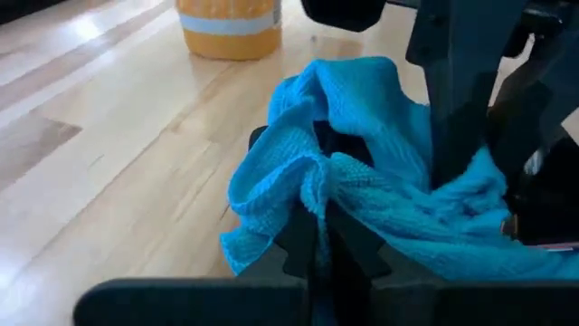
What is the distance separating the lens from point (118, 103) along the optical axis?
0.644 ft

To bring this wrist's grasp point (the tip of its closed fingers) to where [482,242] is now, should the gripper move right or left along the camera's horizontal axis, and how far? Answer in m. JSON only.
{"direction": "right", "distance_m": 0.062}

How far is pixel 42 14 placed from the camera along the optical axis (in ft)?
0.999

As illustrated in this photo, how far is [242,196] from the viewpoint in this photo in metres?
0.108

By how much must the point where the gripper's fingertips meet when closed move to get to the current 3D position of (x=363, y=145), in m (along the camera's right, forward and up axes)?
(0.021, 0.020, 0.028)

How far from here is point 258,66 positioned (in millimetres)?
231

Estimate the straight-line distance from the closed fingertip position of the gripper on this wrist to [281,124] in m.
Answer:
0.040

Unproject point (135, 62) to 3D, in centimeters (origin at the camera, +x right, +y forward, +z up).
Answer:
(-12.8, 23.7, 8.5)

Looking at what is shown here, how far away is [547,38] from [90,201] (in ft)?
0.690

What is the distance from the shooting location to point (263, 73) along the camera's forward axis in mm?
223

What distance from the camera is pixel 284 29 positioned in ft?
0.922

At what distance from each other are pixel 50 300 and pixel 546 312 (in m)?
0.146

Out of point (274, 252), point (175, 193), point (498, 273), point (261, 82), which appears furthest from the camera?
point (261, 82)

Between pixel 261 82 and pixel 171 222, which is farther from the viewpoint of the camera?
pixel 261 82

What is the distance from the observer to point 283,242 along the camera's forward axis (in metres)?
0.073

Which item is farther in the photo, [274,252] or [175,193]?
[175,193]

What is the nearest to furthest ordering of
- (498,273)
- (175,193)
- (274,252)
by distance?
(274,252) → (498,273) → (175,193)

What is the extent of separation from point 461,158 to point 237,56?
182mm

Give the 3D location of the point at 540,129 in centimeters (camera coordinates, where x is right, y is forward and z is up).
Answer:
(9.7, 11.3, 1.4)

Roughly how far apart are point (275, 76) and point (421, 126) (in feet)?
0.406

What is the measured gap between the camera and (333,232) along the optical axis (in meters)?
0.084

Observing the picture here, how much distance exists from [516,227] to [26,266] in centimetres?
20.2

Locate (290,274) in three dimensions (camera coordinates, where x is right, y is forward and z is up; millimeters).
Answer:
(0, 59, -22)

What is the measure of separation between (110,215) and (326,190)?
0.341ft

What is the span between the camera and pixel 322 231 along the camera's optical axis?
0.089 meters

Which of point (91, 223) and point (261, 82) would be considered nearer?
point (91, 223)

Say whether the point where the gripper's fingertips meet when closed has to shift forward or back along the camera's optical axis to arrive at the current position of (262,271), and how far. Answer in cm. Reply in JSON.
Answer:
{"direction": "back", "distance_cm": 5.0}
